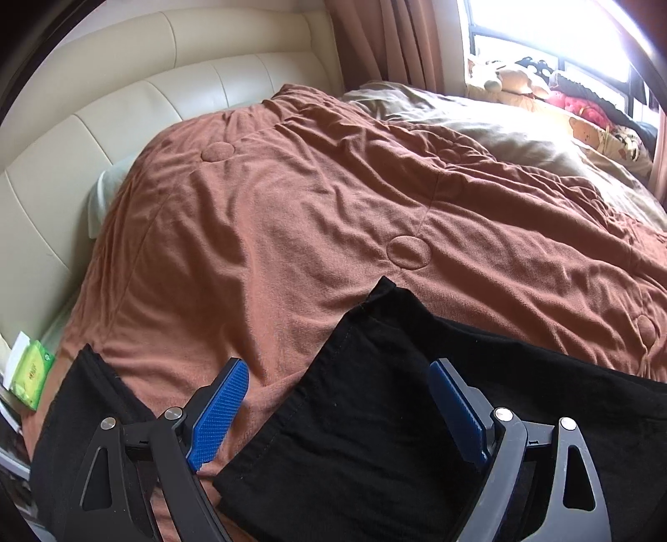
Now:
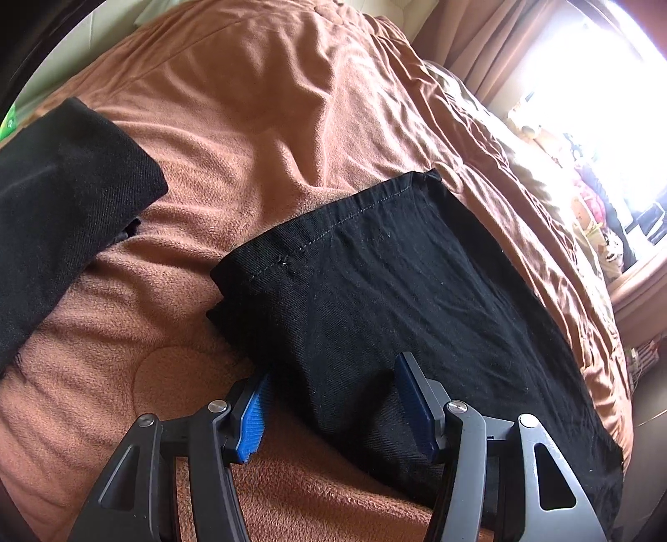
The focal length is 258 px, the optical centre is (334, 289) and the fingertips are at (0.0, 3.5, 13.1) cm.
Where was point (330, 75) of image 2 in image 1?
[238, 242]
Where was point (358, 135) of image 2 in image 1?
[295, 280]
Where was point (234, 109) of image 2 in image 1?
[191, 319]
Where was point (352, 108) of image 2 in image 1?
[279, 251]
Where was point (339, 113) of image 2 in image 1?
[268, 269]
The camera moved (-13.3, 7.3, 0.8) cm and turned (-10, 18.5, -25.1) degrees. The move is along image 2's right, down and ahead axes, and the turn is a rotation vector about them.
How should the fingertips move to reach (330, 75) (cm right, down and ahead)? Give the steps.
Same point in image 1: (238, 242)
Lens distortion: large, but it has little effect on this depth
With the camera's turn undone = (238, 242) rotated by (10, -18.5, 25.1) degrees = (169, 112)
Shift in x = 169 - 330 = -161 px
Pixels from centre = 169 - 334 = -165 px
Depth = (focal length * move right - pixels from centre * move ahead) / shift = (258 * (-13.3) - (-165) * 0.8) / (-161) = (-3431.4 - (-132)) / (-161) = -3299.4 / (-161) = 20.5 cm
Right of the camera ≈ -0.4 cm
Down from the camera ≈ -22.9 cm
Offset = (right, down, depth) - fingertips = (-0.4, -22.9, 20.5) - (0.0, 3.5, 13.1) = (-0.4, -26.4, 7.4) cm
Between the fingers? no
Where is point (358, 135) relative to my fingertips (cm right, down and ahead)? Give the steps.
Same point in image 1: (295, 280)
Lens distortion: large, but it has little effect on this depth
With the camera's turn undone = (295, 280) rotated by (10, -18.5, 25.1) degrees = (222, 194)
Shift in x = 222 - 358 = -136 px
Pixels from centre = 222 - 334 = -112 px
Depth = (focal length * move right - pixels from centre * move ahead) / shift = (258 * (-13.3) - (-112) * 0.8) / (-136) = (-3431.4 - (-89.6)) / (-136) = -3341.8 / (-136) = 24.6 cm
Right of the camera ≈ 2.7 cm
Down from the camera ≈ -16.9 cm
Offset = (right, down, depth) - fingertips = (2.7, -16.9, 24.6) - (0.0, 3.5, 13.1) = (2.7, -20.4, 11.5) cm
Between the fingers? no
